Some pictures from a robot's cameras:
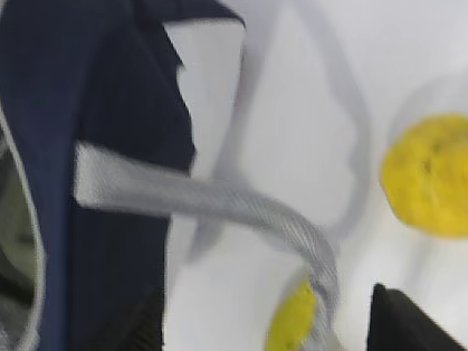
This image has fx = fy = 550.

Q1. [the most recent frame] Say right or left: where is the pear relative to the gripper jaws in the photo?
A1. right

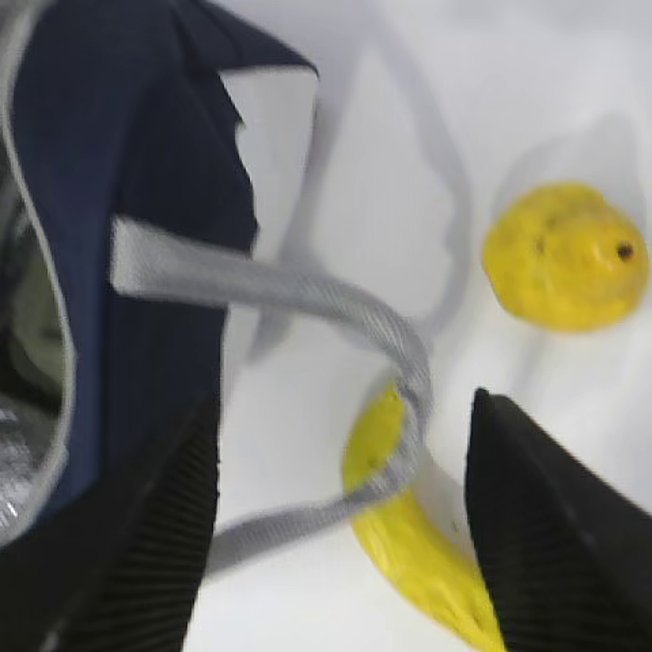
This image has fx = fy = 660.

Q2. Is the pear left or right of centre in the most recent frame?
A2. right

